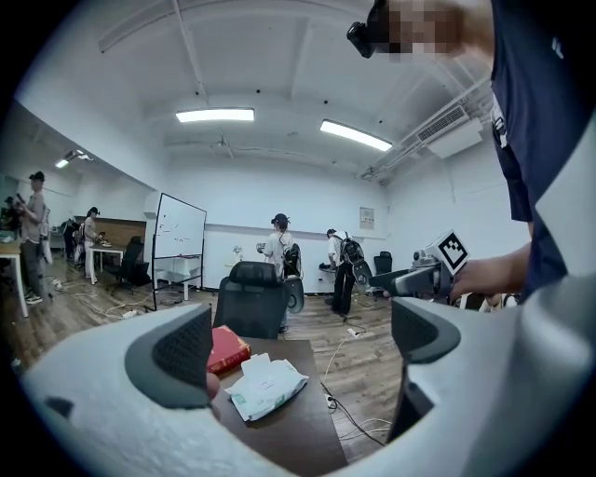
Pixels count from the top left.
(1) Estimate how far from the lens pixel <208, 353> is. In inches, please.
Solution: I'd estimate 3.0 in.
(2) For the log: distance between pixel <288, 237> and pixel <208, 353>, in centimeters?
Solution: approx 171.2 cm
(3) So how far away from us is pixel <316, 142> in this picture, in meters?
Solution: Approximately 2.640 m.
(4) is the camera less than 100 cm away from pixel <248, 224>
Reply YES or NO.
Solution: NO
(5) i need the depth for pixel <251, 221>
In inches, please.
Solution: About 114.0 in from the camera.
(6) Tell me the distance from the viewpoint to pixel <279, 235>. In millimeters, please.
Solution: The camera is 1747 mm from pixel <279, 235>.
